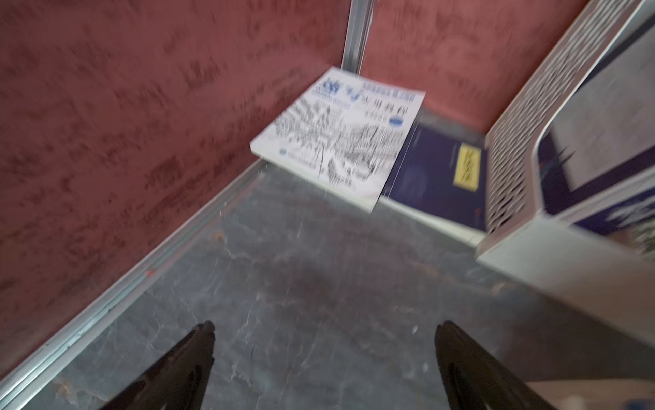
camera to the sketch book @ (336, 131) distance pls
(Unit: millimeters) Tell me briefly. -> The sketch book @ (336, 131) has a depth from the camera of 354 mm.
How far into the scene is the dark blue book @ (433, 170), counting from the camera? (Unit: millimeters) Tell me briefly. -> From the viewpoint of this photo, the dark blue book @ (433, 170) is 338 mm away.
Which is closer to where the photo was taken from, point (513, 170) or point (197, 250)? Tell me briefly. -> The nearer to the camera, of point (513, 170) and point (197, 250), is point (197, 250).
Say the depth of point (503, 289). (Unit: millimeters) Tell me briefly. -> Point (503, 289) appears at a camera distance of 257 mm.
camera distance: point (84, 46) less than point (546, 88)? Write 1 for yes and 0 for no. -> 1
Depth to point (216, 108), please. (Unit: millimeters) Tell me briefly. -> Along the camera's viewing axis, point (216, 108) is 268 mm out.
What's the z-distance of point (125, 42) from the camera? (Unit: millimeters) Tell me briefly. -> From where the picture was taken, point (125, 42) is about 172 mm away.
